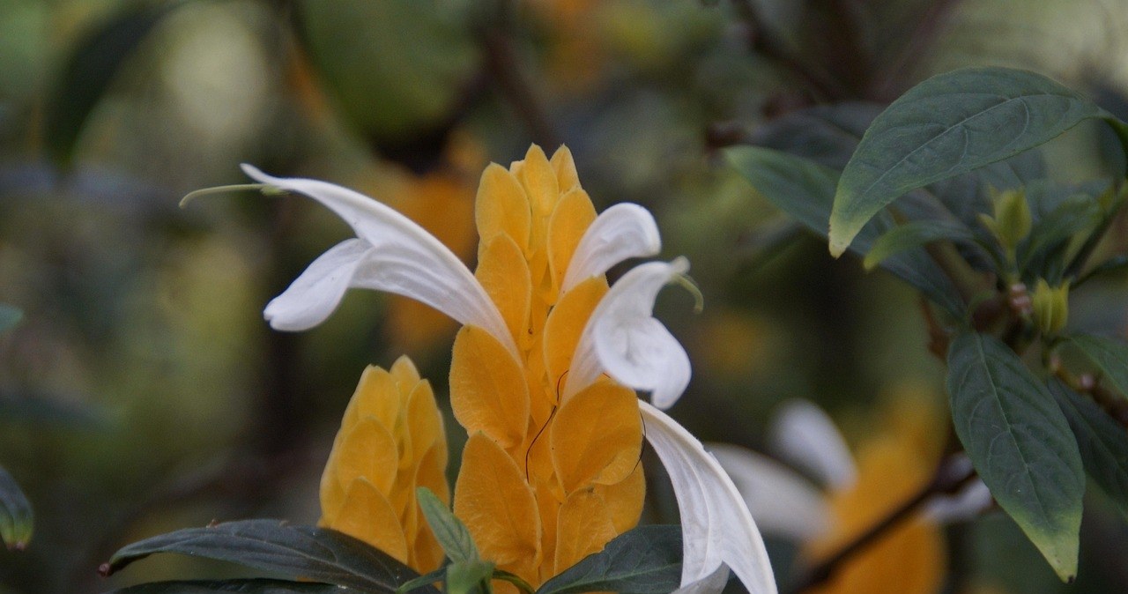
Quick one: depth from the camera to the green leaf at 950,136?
Approximately 25.2 cm.

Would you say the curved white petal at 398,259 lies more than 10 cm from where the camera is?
Yep.

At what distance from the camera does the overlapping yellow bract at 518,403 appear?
Approximately 25.0 cm.

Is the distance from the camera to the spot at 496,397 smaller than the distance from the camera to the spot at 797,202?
Yep.

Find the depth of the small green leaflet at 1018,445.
Approximately 25.1 cm.

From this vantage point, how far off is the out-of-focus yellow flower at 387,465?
Approximately 26.6 cm.

